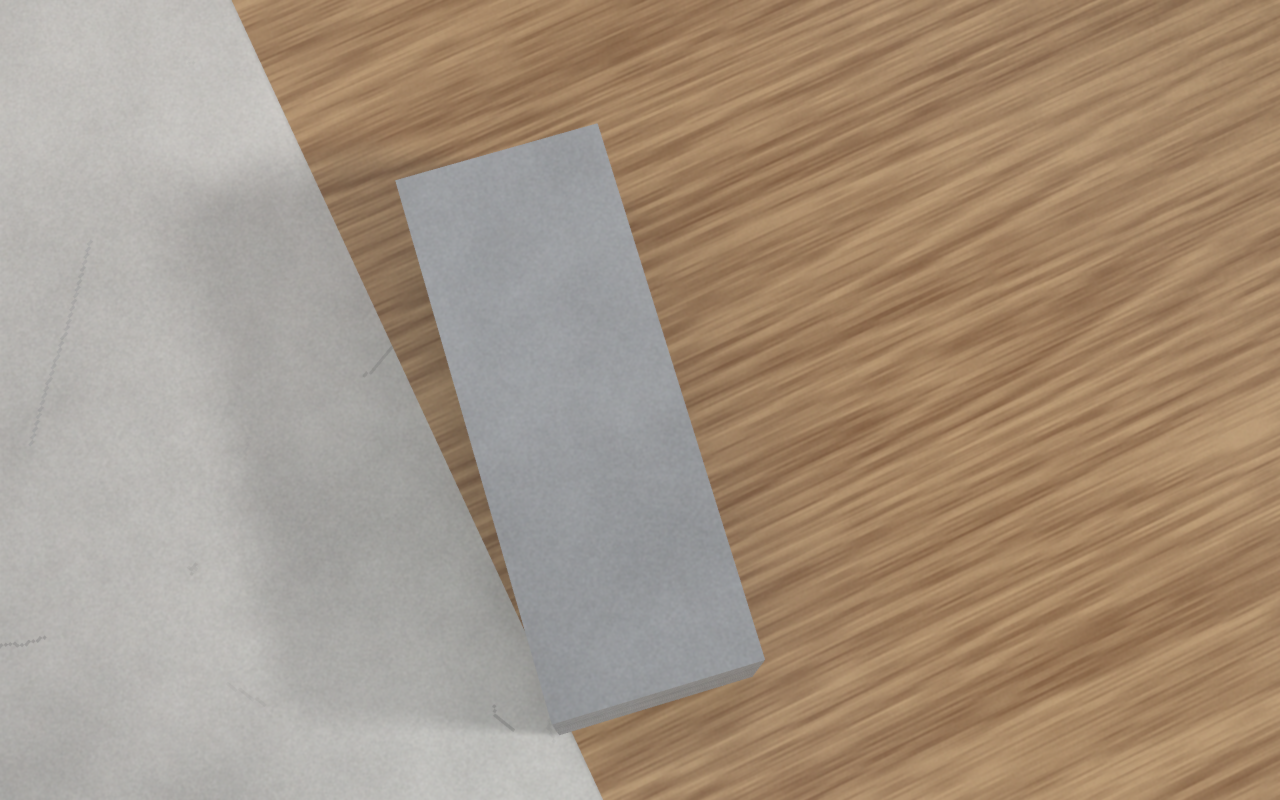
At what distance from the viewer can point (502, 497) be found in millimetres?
353

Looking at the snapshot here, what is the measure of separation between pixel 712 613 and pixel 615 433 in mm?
36

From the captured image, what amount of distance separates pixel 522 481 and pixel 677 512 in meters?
0.028

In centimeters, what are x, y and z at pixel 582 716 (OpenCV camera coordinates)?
(-1.0, 5.5, 34.8)

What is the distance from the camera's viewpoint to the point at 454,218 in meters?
0.364

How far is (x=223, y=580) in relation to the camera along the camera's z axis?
0.386 metres

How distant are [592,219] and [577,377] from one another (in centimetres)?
3.0

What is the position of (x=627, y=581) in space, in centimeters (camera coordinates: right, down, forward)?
(-0.2, 3.2, 34.9)

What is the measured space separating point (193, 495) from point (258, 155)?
0.231 ft

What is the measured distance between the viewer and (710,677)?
34.9 cm

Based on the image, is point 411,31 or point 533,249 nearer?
point 533,249

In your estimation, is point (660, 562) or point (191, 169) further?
point (191, 169)

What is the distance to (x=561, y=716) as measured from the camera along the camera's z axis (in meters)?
0.344

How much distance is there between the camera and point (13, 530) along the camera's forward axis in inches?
15.29

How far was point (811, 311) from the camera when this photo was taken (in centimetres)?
39.8

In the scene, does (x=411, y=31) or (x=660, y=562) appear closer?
(x=660, y=562)

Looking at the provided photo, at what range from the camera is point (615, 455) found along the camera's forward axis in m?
0.354

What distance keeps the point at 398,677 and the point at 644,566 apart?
0.062m

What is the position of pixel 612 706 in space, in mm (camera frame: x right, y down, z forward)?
(-5, 53, 346)

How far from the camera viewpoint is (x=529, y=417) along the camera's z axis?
0.356 metres

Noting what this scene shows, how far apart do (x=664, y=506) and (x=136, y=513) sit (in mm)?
109
